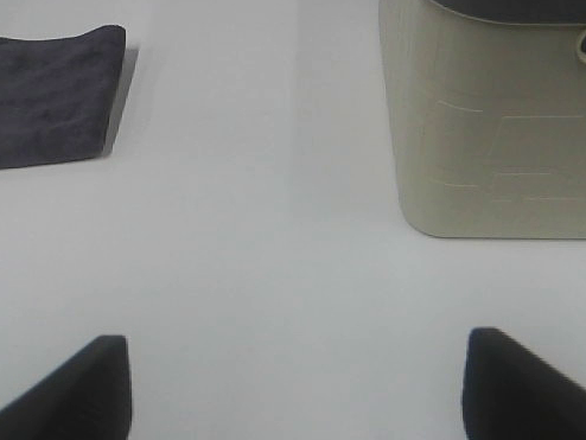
- The spot at (x=50, y=151) and the spot at (x=412, y=62): which one is nearer to the camera?
[a] the spot at (x=412, y=62) [b] the spot at (x=50, y=151)
- [a] the spot at (x=412, y=62)
- distance camera the spot at (x=517, y=354)
[a] 7.0 centimeters [b] 3.2 centimeters [c] 10.4 centimeters [d] 4.7 centimeters
- [c] 10.4 centimeters
- Depth reading at the spot at (x=170, y=390)?
[a] 68.0 centimeters [b] 37.8 centimeters
- [b] 37.8 centimeters
- Find the depth of the spot at (x=295, y=388).
[a] 75.8 centimeters [b] 9.3 centimeters [c] 18.7 centimeters [d] 37.7 centimeters
- [d] 37.7 centimeters
- How far into the scene is the spot at (x=472, y=292), counting from the camera?
[a] 41.9 centimeters [b] 29.0 centimeters
- [a] 41.9 centimeters
- How far from the camera would you say the spot at (x=475, y=206) is?
[a] 20.7 centimeters [b] 169.6 centimeters [c] 84.1 centimeters [d] 41.7 centimeters
- [d] 41.7 centimeters
